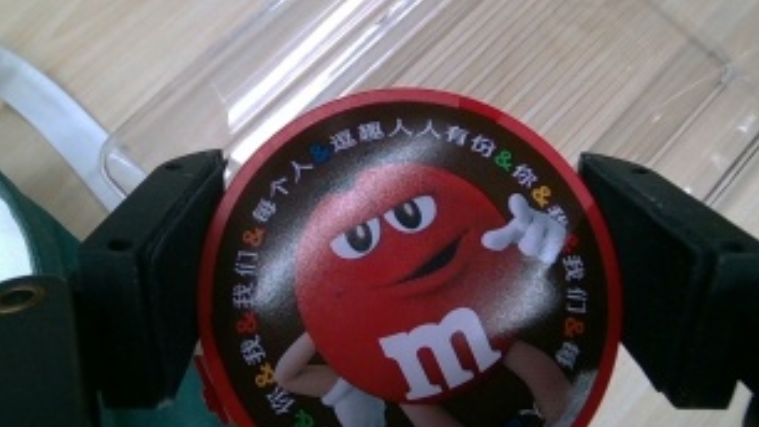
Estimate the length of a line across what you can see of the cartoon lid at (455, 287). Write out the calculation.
Physical span ~ 5.7 cm
Edges: (202, 284), (619, 290)
Span in pixels = sqrt((619 - 202)**2 + (290 - 284)**2) = 417 px
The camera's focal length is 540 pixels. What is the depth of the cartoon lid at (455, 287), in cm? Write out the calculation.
Distance from the camera = focal length * physical span / span in pixels = 540 * 5.7 / 417 = 7.4 cm
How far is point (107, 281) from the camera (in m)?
0.07
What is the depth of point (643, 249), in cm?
7.9
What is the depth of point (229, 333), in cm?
7.2
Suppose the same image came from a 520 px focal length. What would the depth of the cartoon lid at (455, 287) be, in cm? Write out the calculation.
Distance from the camera = focal length * physical span / span in pixels = 520 * 5.7 / 417 = 7.1 cm
